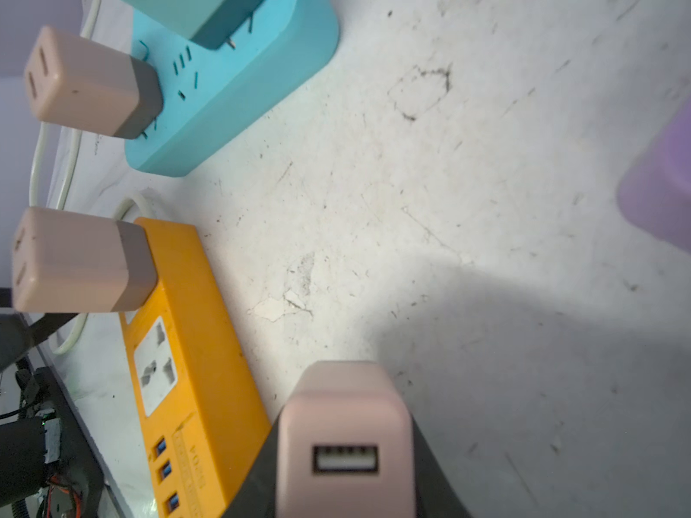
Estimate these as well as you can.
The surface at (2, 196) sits 424mm from the camera.
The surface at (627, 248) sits 77mm from the camera.
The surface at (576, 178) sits 84mm from the camera.
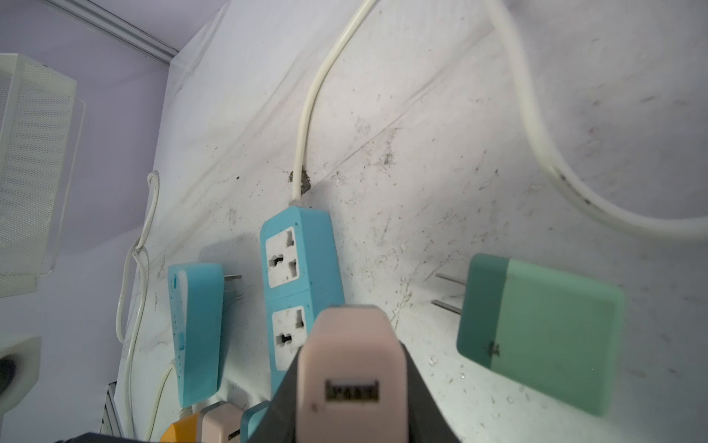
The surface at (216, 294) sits 237mm from the camera.
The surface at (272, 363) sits 167mm from the camera.
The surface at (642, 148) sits 95mm from the camera.
